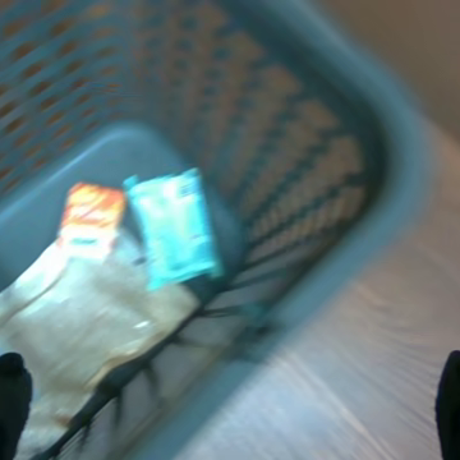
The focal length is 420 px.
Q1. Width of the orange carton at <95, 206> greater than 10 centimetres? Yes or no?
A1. No.

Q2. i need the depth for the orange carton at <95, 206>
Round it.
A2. ~44 centimetres.

